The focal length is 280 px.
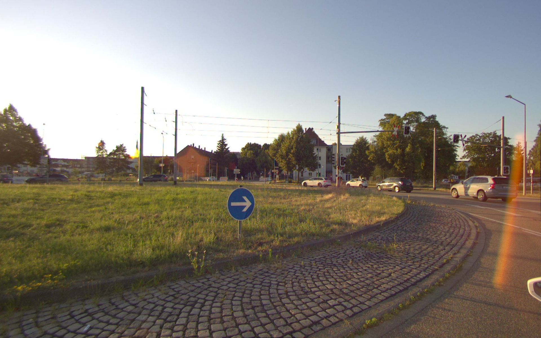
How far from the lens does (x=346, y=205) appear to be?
36.5 feet

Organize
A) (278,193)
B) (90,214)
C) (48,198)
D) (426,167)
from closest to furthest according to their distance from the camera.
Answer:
(90,214), (48,198), (278,193), (426,167)

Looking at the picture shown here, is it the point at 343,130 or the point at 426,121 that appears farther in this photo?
the point at 426,121

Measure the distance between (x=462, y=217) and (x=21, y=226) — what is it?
1232 centimetres

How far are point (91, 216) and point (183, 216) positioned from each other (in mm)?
2193

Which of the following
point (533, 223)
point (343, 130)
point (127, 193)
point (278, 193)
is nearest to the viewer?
point (533, 223)

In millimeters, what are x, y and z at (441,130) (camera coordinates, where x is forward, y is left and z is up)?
(60156, -36726, 8529)

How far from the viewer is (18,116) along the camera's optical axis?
2223 inches

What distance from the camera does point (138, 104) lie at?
2443 cm

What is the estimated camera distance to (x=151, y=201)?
31.7 feet

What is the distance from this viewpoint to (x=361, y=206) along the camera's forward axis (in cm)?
1037

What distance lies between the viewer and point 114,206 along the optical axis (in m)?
8.50

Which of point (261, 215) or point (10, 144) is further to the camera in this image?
point (10, 144)

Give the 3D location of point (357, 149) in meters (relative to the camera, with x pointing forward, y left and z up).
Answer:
(59.15, -18.05, 4.47)

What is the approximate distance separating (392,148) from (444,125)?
23.0 meters

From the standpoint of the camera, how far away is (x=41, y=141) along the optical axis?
167 ft

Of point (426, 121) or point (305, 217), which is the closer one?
point (305, 217)

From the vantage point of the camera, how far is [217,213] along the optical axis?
784 centimetres

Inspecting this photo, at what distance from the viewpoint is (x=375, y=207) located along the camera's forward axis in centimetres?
1024

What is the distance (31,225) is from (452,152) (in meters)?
69.0

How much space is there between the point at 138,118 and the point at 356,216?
2238 cm

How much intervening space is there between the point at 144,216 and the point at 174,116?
1123 inches

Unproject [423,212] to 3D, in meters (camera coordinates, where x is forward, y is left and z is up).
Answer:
(10.45, -5.67, -1.49)
